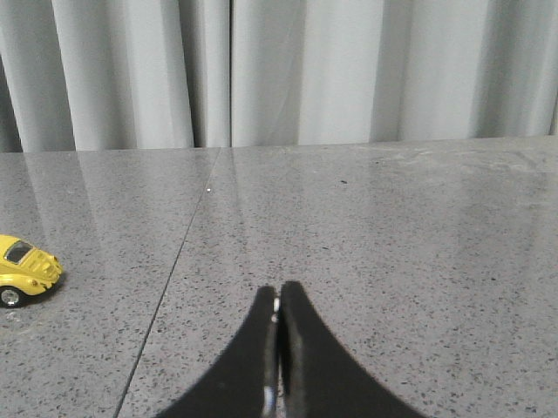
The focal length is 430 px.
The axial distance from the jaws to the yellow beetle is 16 centimetres.
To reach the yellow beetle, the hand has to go left.
